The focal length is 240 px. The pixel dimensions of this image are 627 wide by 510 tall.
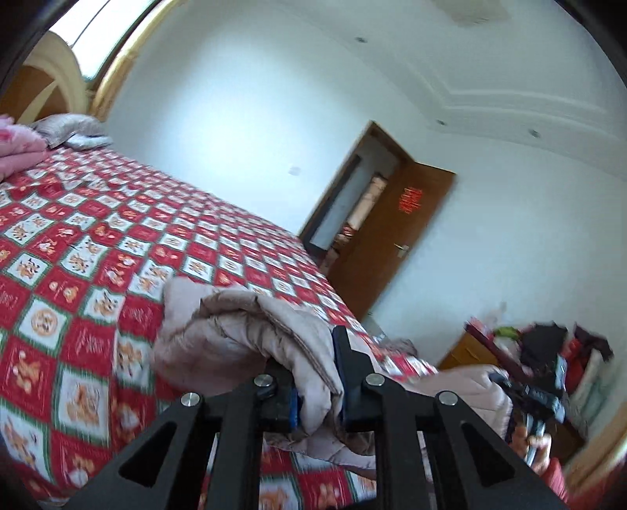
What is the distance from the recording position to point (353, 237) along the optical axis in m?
2.978

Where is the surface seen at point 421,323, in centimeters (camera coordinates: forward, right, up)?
(197.3, 93.8, -49.1)

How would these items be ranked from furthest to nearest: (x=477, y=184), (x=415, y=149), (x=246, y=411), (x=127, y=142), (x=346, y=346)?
(x=415, y=149) → (x=477, y=184) → (x=127, y=142) → (x=346, y=346) → (x=246, y=411)

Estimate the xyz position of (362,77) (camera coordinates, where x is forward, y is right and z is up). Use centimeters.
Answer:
(194.6, 49.0, 203.5)

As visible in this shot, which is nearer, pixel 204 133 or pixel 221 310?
pixel 221 310

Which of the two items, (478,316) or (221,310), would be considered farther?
(478,316)

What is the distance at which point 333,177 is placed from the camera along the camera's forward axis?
257.0cm

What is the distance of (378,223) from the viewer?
105.71 inches

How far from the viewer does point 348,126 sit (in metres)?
2.211

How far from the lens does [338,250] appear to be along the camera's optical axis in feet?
10.329

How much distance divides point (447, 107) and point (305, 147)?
1.641m

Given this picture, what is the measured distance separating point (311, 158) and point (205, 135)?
3.509 ft

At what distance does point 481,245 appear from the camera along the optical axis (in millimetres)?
1723

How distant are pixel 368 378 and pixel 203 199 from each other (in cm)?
125.0

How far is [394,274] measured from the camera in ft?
7.628

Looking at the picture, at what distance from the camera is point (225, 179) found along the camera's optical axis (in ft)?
6.668

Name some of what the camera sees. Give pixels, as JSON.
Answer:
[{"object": "bed", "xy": [98, 243]}]

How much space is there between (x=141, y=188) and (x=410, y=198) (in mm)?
2429
